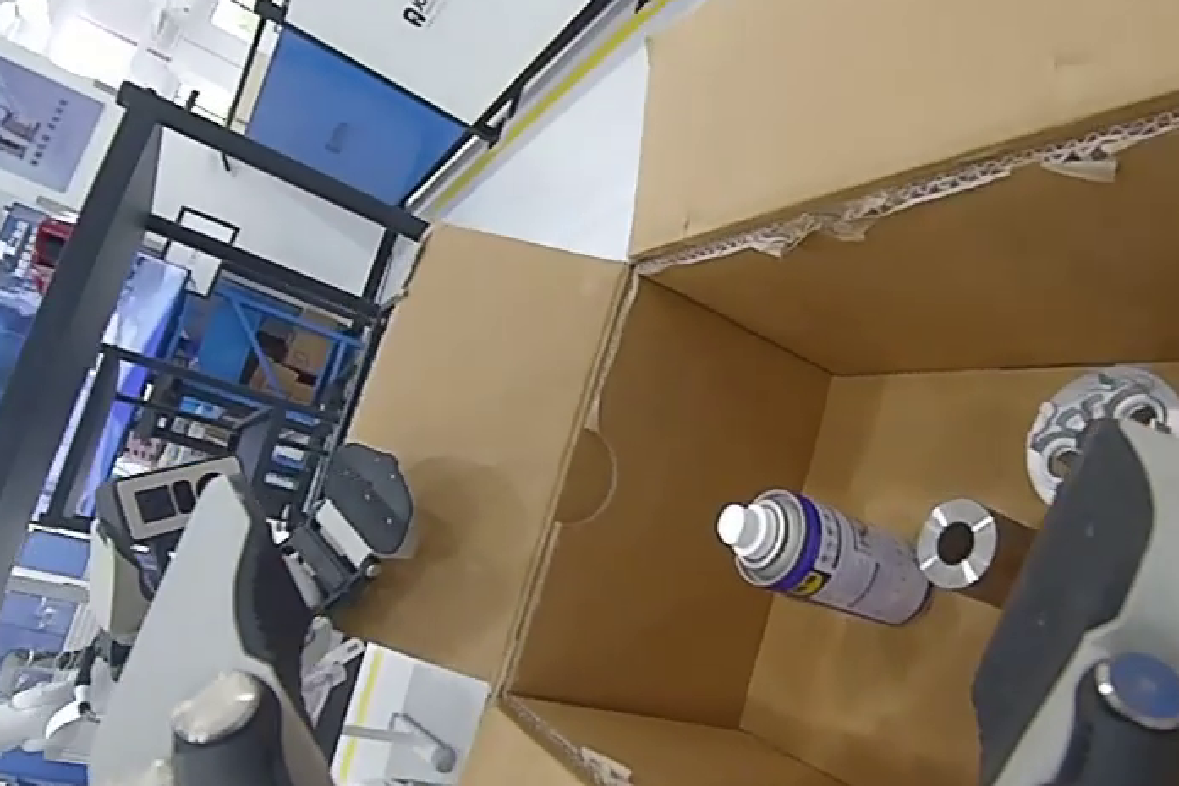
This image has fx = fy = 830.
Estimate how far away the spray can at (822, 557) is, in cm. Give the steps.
True size ≈ 3.9 cm
Endpoints: (808, 600), (839, 512)
Size in pixels = √((839 - 808)² + (600 - 512)²) = 93 px
Distance = focal length · true size / size in pixels = 830 · 3.9 / 93 = 34.8 cm
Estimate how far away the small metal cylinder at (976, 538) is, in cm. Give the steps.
True size ≈ 3.6 cm
Endpoints: (950, 591), (991, 509)
Size in pixels = √((991 - 950)² + (591 - 509)²) = 92 px
Distance = focal length · true size / size in pixels = 830 · 3.6 / 92 = 32.5 cm
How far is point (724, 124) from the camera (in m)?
0.370
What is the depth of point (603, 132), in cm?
270.8
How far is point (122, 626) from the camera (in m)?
0.316
